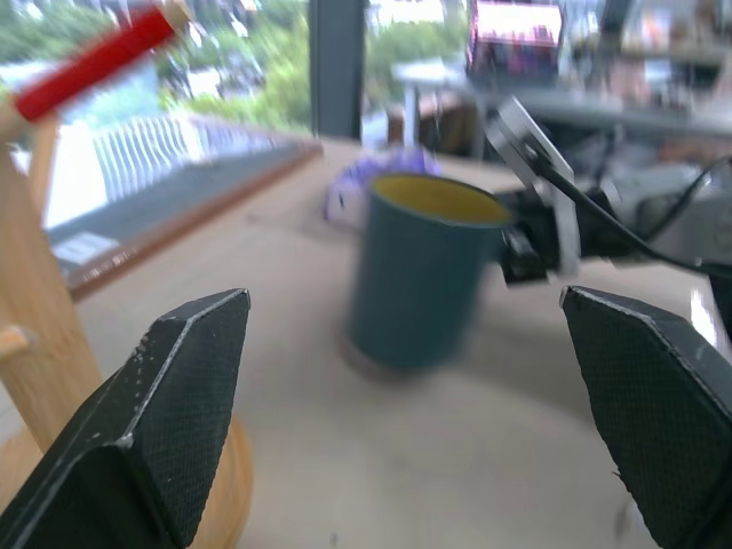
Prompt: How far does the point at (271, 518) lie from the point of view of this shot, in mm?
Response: 197 millimeters.

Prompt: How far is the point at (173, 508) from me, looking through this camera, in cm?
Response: 6.4 centimeters.

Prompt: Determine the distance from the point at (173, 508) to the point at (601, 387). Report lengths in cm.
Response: 7.5 centimeters.

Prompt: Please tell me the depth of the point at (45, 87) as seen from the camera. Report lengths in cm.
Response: 10.4 centimeters.

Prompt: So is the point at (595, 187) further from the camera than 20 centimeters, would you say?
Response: Yep.

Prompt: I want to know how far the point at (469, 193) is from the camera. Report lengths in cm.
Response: 26.4 centimeters.

